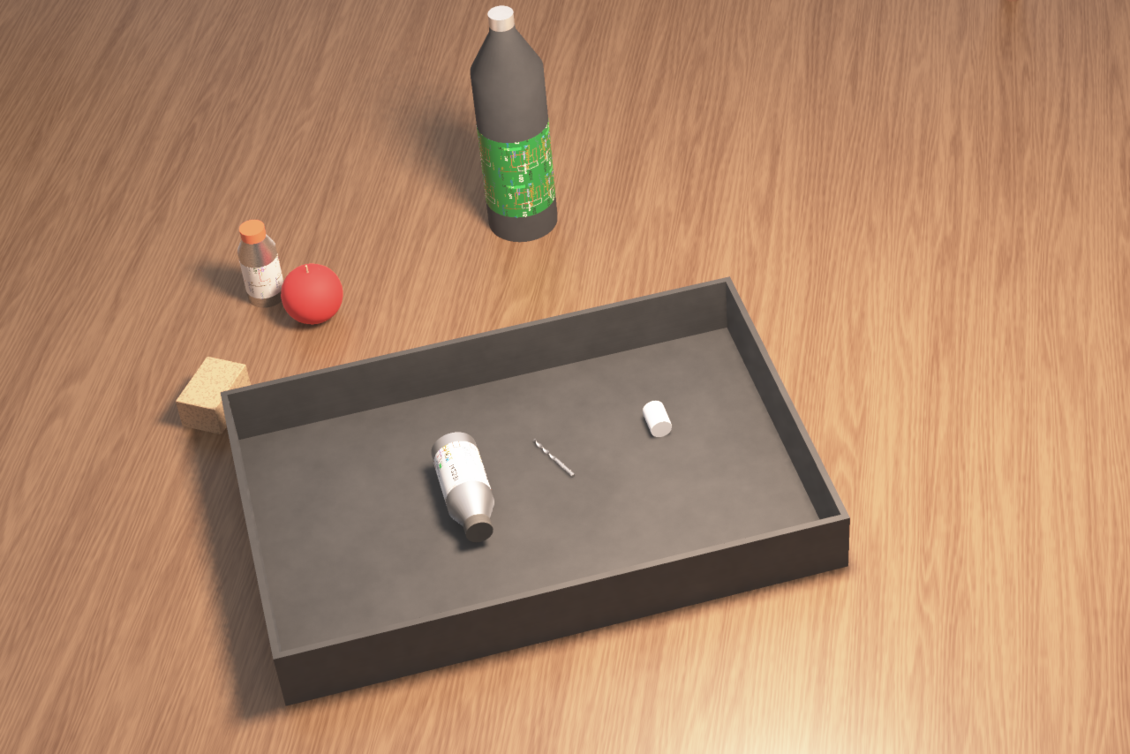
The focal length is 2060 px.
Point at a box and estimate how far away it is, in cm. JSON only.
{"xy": [207, 394], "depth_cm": 236.5}
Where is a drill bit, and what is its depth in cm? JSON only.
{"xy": [555, 459], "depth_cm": 229.6}
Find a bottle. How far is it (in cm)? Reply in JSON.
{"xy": [259, 265], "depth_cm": 248.6}
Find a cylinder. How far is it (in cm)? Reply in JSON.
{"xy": [657, 418], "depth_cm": 230.4}
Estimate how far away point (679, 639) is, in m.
2.11
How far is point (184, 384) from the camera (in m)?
2.44
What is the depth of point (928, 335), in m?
2.41
